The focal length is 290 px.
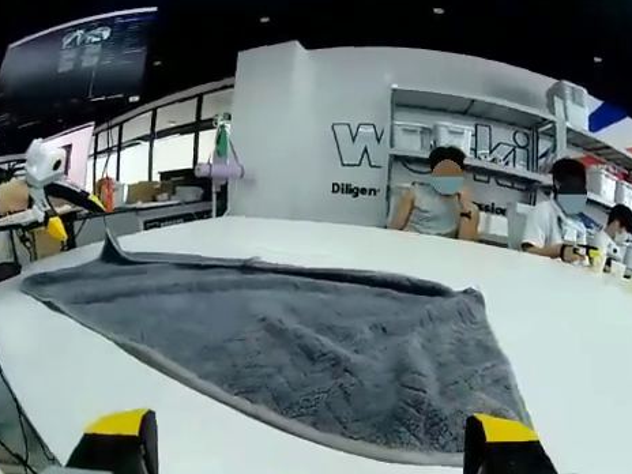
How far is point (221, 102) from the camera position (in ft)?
12.394

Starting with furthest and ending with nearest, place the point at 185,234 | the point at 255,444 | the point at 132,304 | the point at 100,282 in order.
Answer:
the point at 185,234 > the point at 100,282 > the point at 132,304 > the point at 255,444

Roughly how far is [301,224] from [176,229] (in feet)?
1.586

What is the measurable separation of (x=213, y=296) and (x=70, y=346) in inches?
7.60

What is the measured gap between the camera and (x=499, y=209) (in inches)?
102.83

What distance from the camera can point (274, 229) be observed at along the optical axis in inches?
38.84

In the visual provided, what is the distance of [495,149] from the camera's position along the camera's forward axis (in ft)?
9.440

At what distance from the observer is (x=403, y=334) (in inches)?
10.44

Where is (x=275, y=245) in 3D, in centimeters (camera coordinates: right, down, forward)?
(-10.0, 2.2, 71.0)

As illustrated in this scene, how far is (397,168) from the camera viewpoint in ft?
9.918

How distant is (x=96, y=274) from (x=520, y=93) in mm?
4016

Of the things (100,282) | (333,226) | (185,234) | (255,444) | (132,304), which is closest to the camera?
(255,444)

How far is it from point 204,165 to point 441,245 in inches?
97.80

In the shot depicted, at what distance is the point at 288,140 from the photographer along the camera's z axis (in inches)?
127.58

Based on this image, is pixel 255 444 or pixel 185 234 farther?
pixel 185 234

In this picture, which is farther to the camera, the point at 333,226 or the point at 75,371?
the point at 333,226

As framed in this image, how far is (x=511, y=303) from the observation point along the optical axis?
38.0 cm

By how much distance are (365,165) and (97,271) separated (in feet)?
10.265

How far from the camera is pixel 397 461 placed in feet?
0.399

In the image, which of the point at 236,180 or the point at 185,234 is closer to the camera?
the point at 185,234

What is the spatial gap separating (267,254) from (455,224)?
144.7 cm

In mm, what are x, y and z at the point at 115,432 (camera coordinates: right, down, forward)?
(-70, 64, 63)

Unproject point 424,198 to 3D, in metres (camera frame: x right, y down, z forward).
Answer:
(0.703, -0.269, 1.779)
